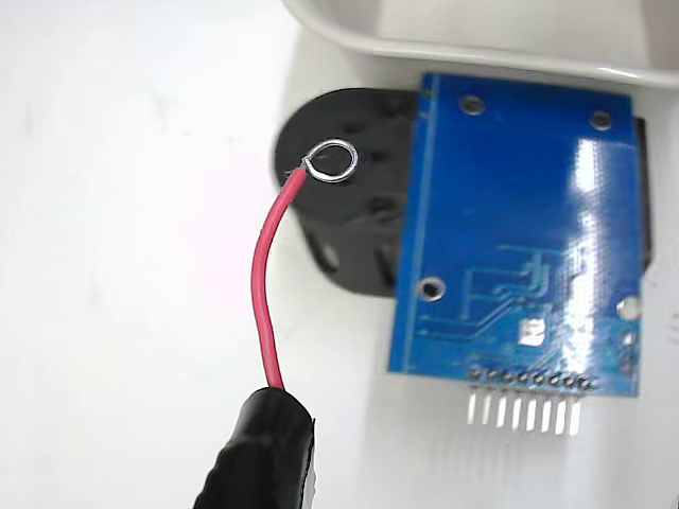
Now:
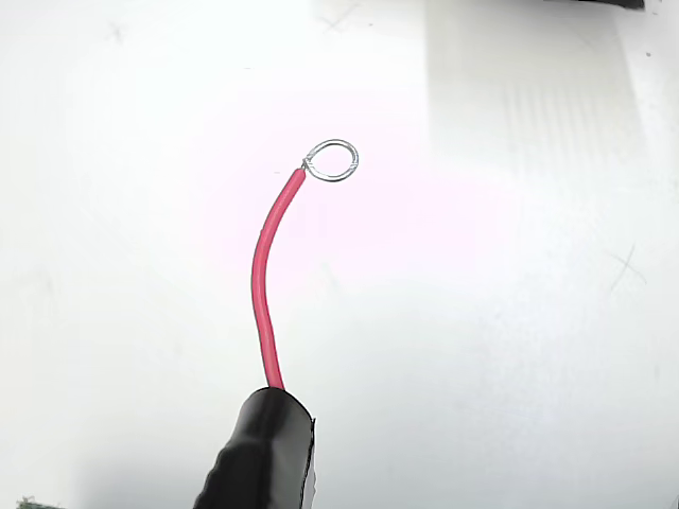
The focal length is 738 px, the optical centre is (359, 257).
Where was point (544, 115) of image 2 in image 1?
[462, 465]
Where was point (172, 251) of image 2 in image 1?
out of view
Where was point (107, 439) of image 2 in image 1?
out of view
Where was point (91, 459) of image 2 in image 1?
out of view
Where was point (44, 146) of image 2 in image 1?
[30, 414]
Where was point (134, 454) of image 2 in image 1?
out of view
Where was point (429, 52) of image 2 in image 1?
[366, 382]
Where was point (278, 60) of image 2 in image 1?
[226, 372]
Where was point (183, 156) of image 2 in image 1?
[142, 460]
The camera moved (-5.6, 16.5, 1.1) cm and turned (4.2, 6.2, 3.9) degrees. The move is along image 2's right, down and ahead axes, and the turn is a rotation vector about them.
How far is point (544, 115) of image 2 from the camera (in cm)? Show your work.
In image 1: (462, 465)
Lens distortion: too large to triangulate
Estimated depth: about 28.2 cm
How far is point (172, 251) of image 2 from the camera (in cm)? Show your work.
In image 1: out of view, so can't triangulate
Estimated depth: about 26.4 cm
